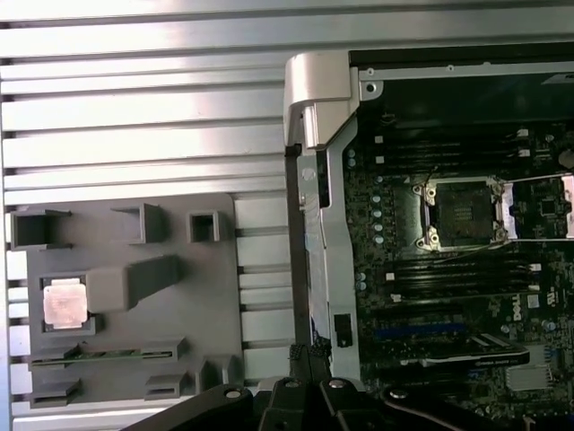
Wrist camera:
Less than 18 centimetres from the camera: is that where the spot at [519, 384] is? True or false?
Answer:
false
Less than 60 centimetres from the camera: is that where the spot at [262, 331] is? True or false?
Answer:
true
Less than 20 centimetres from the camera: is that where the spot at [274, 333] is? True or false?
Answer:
false
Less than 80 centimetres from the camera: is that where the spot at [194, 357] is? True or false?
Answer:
true
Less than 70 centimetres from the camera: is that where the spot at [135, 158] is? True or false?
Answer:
true
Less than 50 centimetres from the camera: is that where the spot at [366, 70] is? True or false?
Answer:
true
